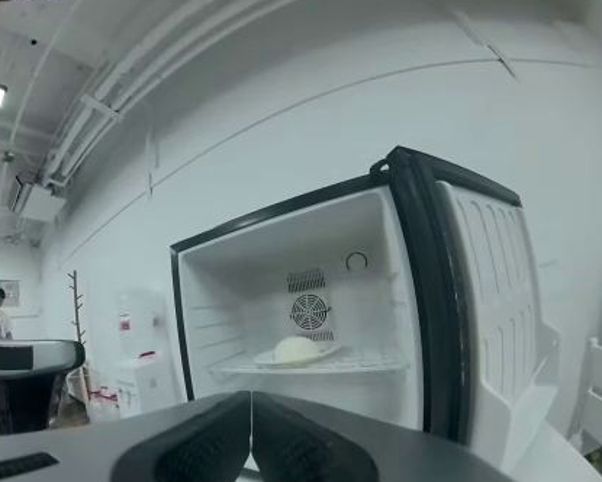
[INFO] the round white plate at (296, 359) camera range: 0.3 m
[INFO] pixel of the small round fan: (311, 312)
